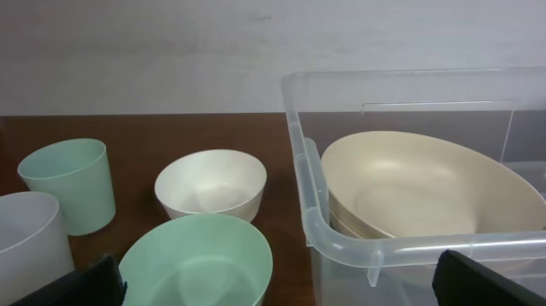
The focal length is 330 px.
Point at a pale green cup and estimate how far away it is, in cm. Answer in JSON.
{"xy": [64, 179], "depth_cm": 30.1}
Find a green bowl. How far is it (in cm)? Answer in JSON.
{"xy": [196, 266], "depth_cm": 30.6}
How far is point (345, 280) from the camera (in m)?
0.183
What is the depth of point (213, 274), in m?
0.299
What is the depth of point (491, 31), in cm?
55.8
